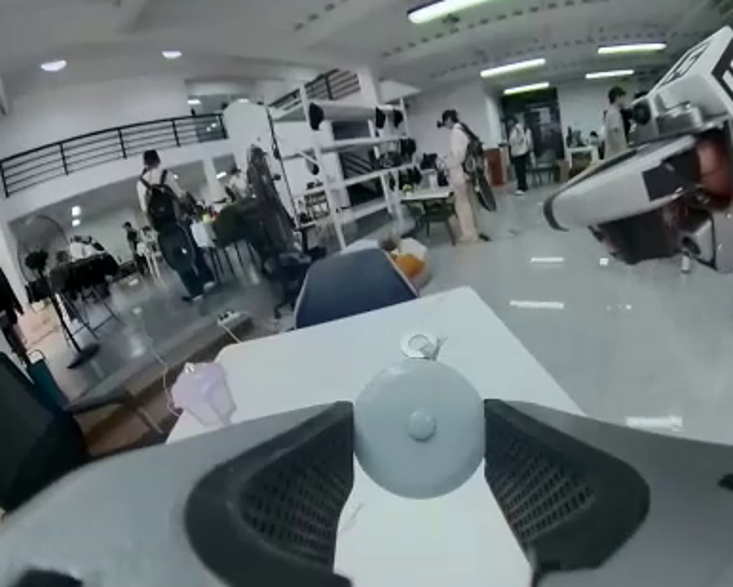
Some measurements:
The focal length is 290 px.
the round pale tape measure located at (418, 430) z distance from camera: 0.09m
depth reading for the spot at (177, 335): 2.35m
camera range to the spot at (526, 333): 1.59m
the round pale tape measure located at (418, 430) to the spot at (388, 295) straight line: 0.90m
